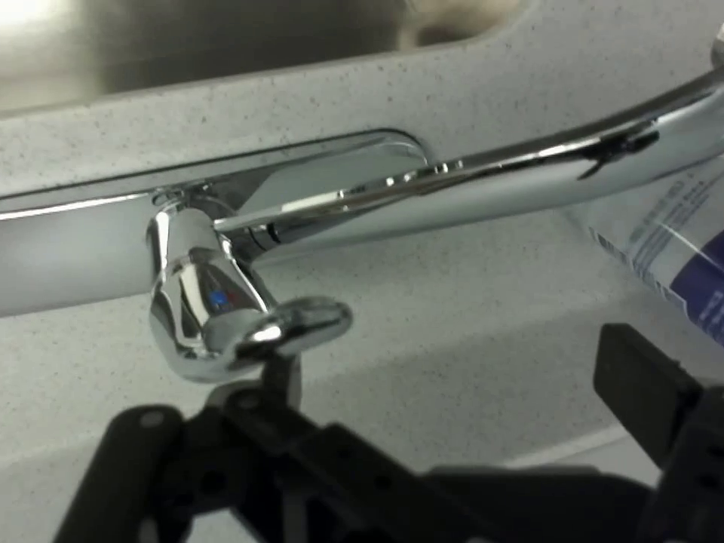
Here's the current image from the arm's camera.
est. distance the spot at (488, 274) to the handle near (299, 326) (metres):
0.244
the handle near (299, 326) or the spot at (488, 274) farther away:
spot at (488, 274)
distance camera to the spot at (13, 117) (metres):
0.226
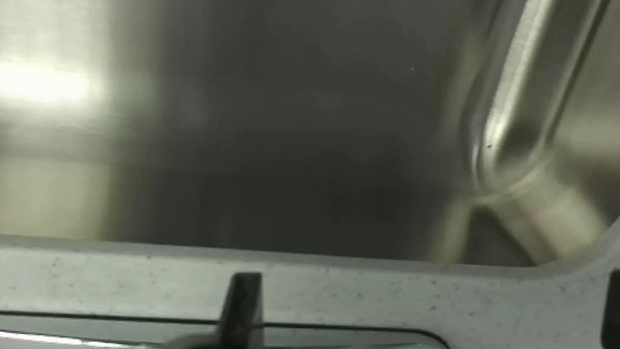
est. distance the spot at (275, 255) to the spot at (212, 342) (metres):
0.177
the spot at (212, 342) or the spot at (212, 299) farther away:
spot at (212, 299)
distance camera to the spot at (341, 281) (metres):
0.299
